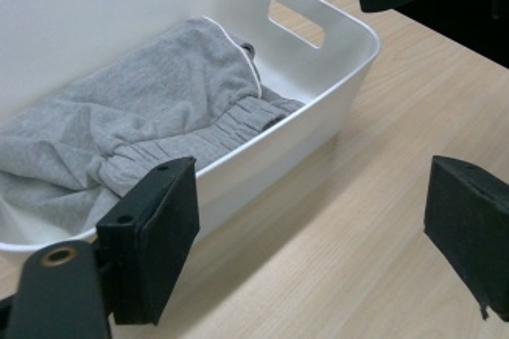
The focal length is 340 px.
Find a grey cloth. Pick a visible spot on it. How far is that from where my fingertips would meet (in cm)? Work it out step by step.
Where the fingertips would meet: at (315, 175), depth: about 11.4 cm
Grey cloth: at (178, 101), depth: about 28.3 cm
Ahead = object depth - fingertip depth = 28.3 - 11.4 = 16.9 cm
Right of the fingertips: about -10.0 cm
Down from the fingertips: about -5.0 cm
Distance = sqrt(ahead^2 + right^2 + down^2) = sqrt(16.9^2 + (-10.0)^2 + (-5.0)^2) = 20.3 cm
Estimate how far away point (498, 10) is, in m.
0.167
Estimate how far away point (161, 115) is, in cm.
25.1
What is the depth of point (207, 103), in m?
0.277
